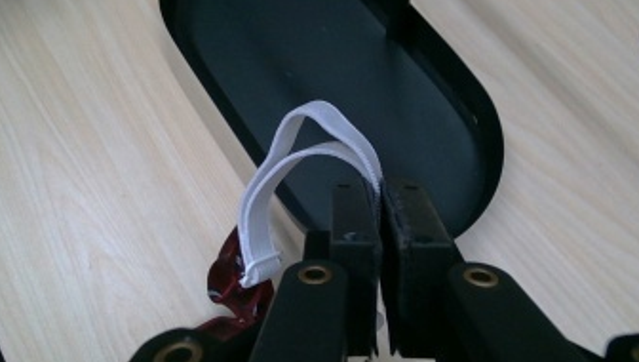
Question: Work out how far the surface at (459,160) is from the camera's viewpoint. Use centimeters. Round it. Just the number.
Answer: 29

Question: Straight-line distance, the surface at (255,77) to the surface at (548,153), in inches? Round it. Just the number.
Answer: 9

